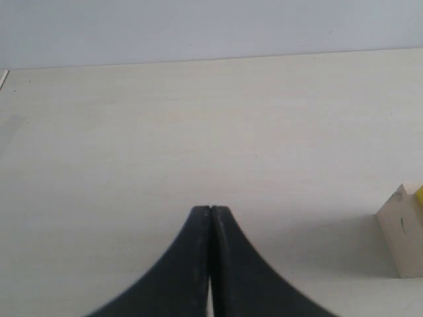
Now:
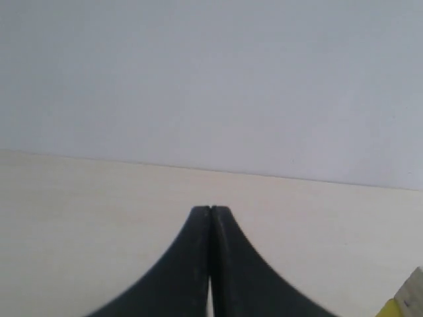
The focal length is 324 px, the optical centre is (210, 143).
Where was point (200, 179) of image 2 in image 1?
[229, 70]
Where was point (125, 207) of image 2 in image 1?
[158, 109]
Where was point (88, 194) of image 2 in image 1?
[119, 101]
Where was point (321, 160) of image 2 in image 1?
[363, 26]
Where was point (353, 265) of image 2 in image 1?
[398, 135]
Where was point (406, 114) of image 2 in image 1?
out of view
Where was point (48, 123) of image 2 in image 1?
[61, 32]
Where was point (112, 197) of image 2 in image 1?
[143, 101]
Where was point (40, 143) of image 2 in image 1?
[60, 56]
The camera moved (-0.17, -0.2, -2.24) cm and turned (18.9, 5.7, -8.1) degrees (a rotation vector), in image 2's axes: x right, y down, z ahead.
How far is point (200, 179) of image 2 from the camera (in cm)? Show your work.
Match in image 1: (229, 70)
Lens distortion: small
Without the rotation = (229, 70) rotated by (-18.9, -5.7, 8.1) degrees = (199, 179)
Disparity in x = 199 − 200 = -1 px, too small to triangulate
Estimated depth ≈ 64.7 cm
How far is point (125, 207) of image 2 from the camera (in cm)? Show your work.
Match in image 1: (158, 109)
Lens distortion: small
Without the rotation = (158, 109) rotated by (-18.9, -5.7, 8.1) degrees = (121, 208)
Disparity in x = 121 − 125 = -4 px, too small to triangulate
Estimated depth ≈ 56.1 cm
